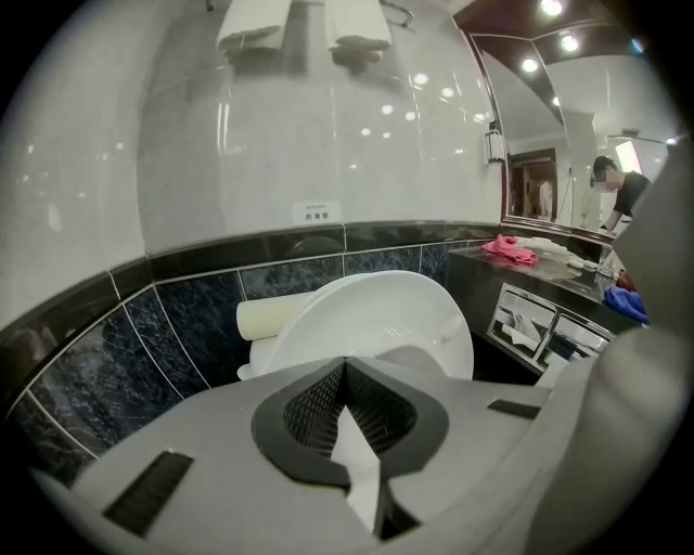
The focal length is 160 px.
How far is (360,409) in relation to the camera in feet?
0.276

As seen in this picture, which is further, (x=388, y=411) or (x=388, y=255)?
(x=388, y=255)

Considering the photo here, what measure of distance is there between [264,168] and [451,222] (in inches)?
20.24

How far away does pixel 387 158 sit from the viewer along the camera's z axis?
32.5 centimetres

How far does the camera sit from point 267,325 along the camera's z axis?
0.976 feet

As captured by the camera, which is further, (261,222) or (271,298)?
(271,298)

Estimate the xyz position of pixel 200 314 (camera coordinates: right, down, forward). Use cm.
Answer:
(-33.7, 9.0, 30.4)

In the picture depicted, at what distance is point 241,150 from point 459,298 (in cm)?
68.2

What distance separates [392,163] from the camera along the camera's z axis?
0.331 metres

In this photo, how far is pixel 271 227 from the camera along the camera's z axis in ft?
0.997

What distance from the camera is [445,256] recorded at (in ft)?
1.546

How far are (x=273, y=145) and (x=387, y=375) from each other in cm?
38.6

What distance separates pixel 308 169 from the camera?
0.947 ft

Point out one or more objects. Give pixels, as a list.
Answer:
- toilet lid (380, 315)

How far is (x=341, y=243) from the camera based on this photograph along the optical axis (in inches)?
14.01

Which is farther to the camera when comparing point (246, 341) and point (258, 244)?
point (246, 341)

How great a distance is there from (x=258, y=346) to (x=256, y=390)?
28.1 cm

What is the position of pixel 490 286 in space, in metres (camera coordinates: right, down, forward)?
(0.388, 0.028, 0.353)
